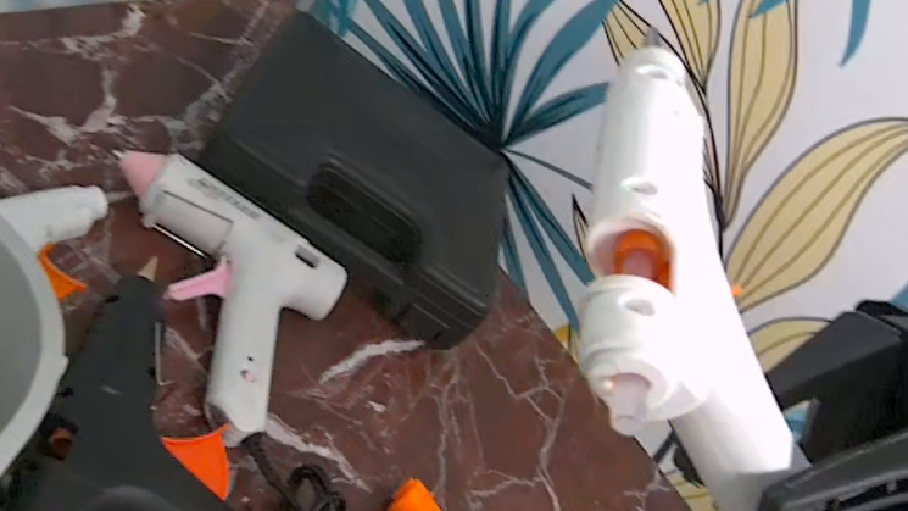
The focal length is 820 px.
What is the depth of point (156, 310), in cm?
47.0
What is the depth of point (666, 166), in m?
0.20
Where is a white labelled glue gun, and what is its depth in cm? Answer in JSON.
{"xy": [667, 357], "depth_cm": 17.5}
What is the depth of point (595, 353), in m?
0.18
